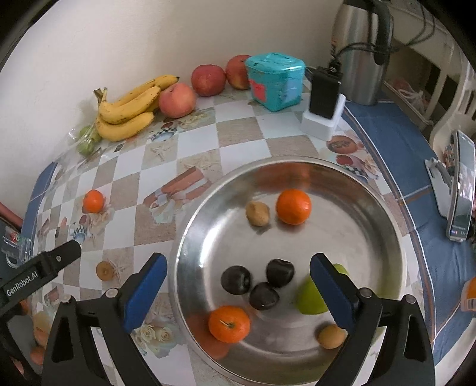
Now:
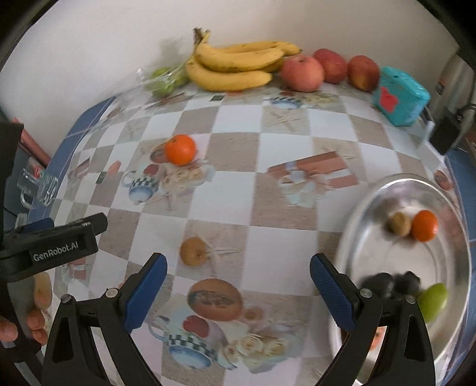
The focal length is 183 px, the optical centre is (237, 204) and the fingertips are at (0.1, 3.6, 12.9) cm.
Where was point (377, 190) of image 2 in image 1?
[213, 190]
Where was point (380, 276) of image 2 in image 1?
[228, 272]
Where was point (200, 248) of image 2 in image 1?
[104, 267]
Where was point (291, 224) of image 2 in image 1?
[157, 239]
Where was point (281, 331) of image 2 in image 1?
[164, 321]
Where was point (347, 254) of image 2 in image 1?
[191, 257]
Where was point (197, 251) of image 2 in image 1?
[103, 270]
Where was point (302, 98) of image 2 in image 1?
[177, 125]
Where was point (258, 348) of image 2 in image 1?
[153, 336]
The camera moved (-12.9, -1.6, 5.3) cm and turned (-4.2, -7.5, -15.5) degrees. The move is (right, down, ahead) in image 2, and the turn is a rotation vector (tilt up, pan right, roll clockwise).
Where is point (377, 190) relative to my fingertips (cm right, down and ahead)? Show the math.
Match in image 1: (213, 190)
Lens distortion: too large to triangulate
Estimated depth ≈ 13.4 cm
Right of the camera ≈ 13.1 cm
Down from the camera ≈ -1.3 cm
Offset = (right, down, depth) − fingertips = (13.1, -1.3, 13.4) − (0.1, 3.6, 12.9) = (13.0, -4.9, 0.5) cm
Between the fingers? no
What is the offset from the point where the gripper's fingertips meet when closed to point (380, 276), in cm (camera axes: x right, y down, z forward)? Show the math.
Match in image 1: (228, 272)
Lens distortion: too large to triangulate
Estimated depth ≈ 11.6 cm
Right of the camera ≈ 12.8 cm
Down from the camera ≈ 6.5 cm
Offset = (right, down, depth) − fingertips = (12.8, 6.5, 11.6) − (0.1, 3.6, 12.9) = (12.7, 2.9, -1.3) cm
Between the fingers? no
